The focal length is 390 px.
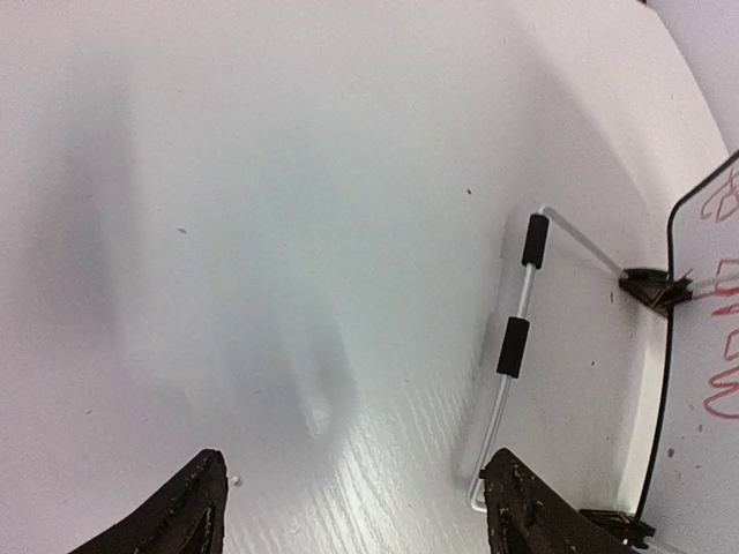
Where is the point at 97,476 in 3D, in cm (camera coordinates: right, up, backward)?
(-9.4, -7.4, -10.6)

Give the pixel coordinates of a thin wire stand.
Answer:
(514, 347)

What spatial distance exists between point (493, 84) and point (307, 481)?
9.04 inches

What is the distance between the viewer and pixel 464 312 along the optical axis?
17.0 cm

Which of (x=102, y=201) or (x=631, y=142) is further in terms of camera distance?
(x=631, y=142)

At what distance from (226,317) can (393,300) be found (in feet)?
0.216

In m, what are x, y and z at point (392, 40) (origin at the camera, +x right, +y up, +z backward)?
(0.018, 0.125, -0.190)

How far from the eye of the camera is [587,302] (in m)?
0.201

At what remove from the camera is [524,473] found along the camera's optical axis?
0.076 metres

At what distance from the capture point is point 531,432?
0.562 feet

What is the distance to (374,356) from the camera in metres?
0.152

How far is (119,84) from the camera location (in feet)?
0.446

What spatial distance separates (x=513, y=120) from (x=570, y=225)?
71mm

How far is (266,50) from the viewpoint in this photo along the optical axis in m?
0.163

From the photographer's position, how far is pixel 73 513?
3.88 inches

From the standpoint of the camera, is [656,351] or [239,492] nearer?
[239,492]

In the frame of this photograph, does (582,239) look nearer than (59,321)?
No

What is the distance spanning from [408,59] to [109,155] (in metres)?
0.155
